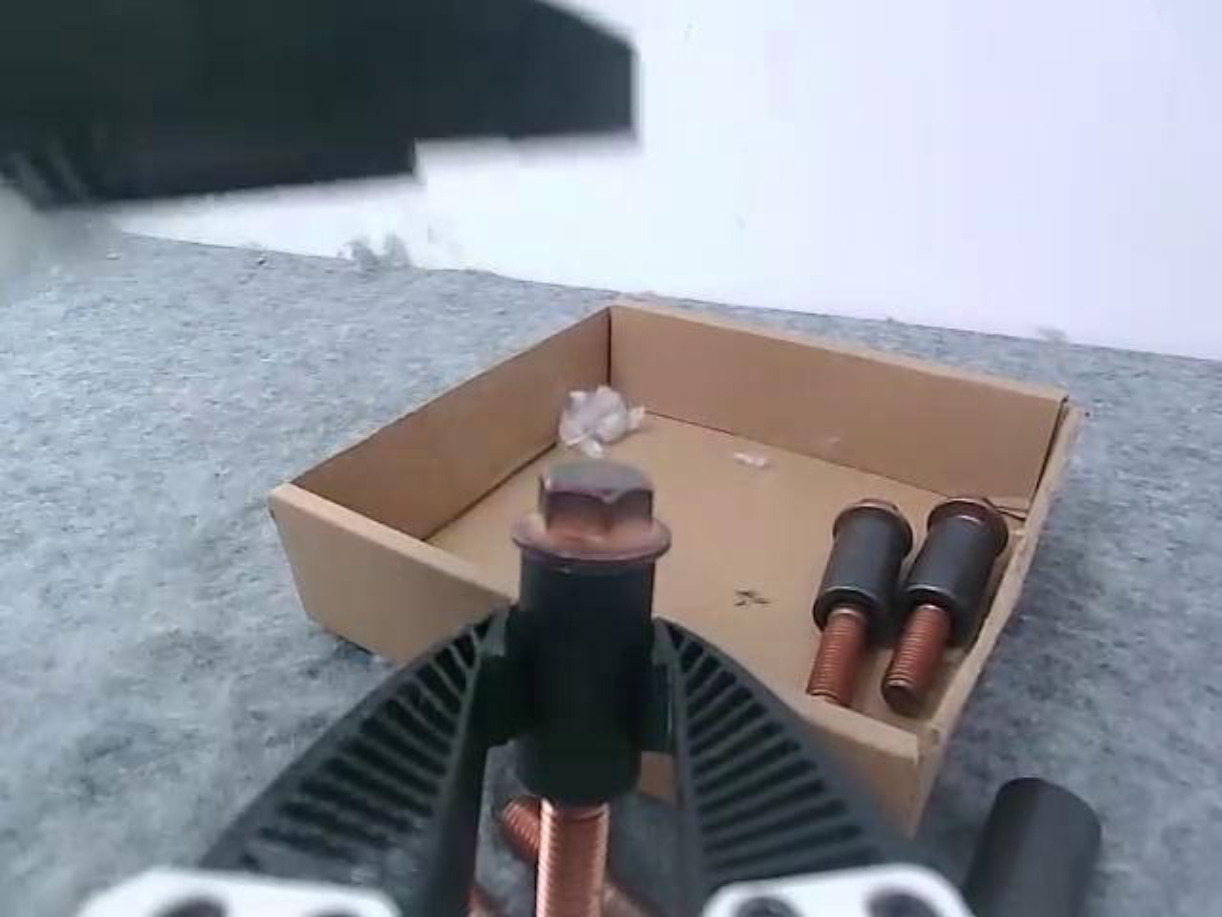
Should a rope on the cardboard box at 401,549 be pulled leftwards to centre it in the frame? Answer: no
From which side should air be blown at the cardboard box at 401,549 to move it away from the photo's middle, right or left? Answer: right
